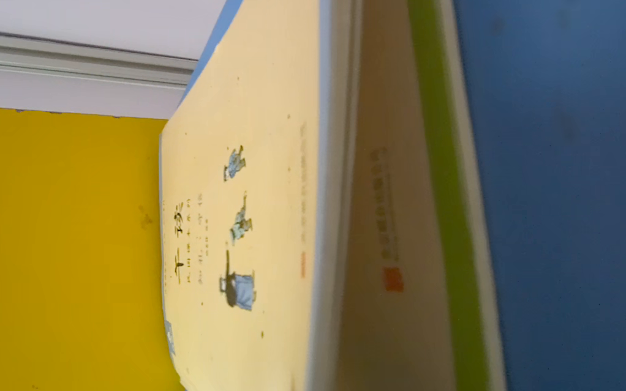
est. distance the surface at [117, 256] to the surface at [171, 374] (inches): 3.5
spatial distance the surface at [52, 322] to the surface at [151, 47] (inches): 14.8
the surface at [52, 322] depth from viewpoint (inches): 10.5
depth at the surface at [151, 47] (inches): 21.0
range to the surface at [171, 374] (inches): 11.5
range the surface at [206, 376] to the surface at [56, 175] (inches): 6.9
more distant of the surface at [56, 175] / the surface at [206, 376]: surface at [56, 175]
